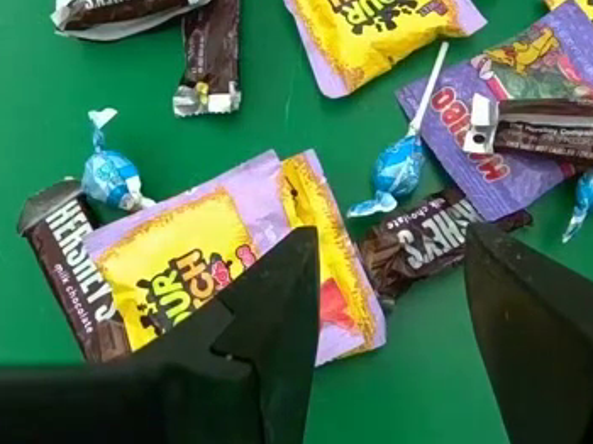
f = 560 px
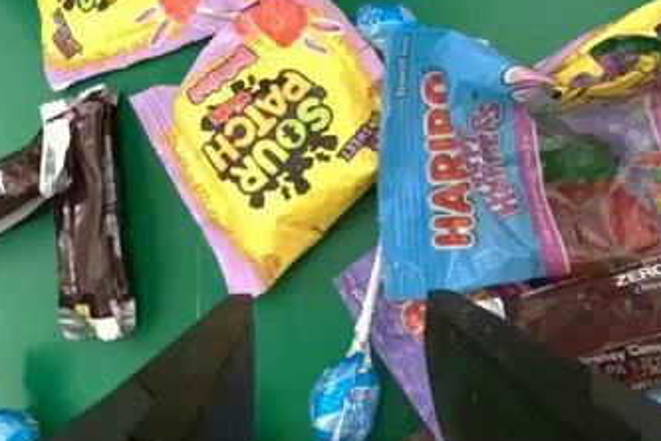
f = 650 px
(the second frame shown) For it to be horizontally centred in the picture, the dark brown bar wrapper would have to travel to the right.
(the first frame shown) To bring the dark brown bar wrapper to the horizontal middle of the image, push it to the left.
